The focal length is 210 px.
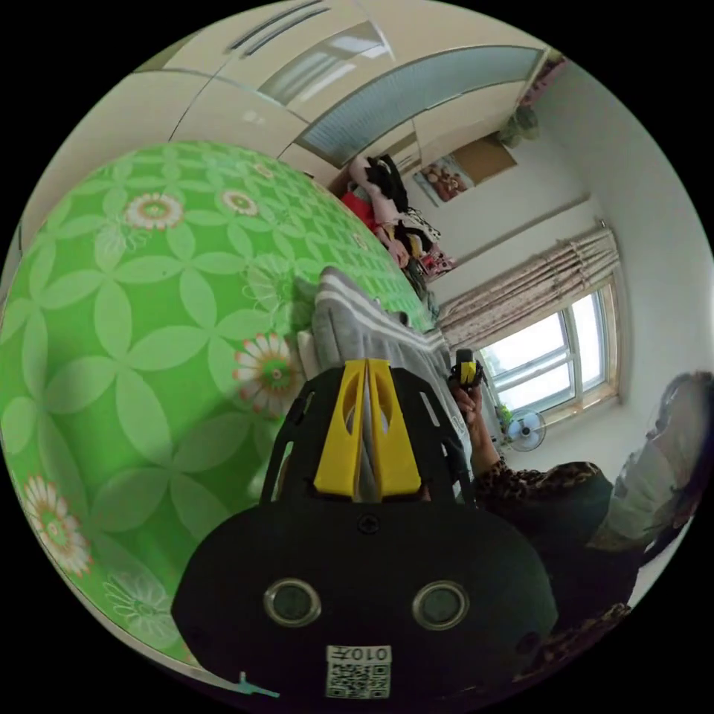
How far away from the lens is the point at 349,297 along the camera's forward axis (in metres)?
0.280

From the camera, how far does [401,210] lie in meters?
1.099

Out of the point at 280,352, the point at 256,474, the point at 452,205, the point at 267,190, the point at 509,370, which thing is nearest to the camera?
the point at 256,474

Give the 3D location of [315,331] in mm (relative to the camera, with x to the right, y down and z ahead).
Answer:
(-46, -35, 220)

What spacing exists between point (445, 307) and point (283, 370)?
2189 mm

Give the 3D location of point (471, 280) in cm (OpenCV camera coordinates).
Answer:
(118.2, -87.8, 191.8)

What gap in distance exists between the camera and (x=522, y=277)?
157.4 centimetres

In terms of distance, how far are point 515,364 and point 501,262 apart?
5.113 feet

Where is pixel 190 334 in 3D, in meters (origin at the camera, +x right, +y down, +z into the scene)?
(-0.138, -0.024, 0.139)

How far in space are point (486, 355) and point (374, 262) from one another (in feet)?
8.631

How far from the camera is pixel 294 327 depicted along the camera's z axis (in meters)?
0.240

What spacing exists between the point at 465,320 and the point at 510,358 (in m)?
1.265

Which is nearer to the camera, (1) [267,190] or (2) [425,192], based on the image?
(1) [267,190]

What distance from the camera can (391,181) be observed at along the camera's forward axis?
87.5 cm

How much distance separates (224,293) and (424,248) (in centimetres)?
198.3

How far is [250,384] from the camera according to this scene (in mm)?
170

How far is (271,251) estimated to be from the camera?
25.6 centimetres

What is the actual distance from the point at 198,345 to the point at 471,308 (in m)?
2.253

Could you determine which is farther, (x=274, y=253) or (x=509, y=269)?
(x=509, y=269)

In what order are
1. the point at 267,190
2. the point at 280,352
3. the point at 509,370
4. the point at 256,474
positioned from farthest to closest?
the point at 509,370, the point at 267,190, the point at 280,352, the point at 256,474

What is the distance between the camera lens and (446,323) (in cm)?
205.5

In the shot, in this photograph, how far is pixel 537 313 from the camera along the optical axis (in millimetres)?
1683
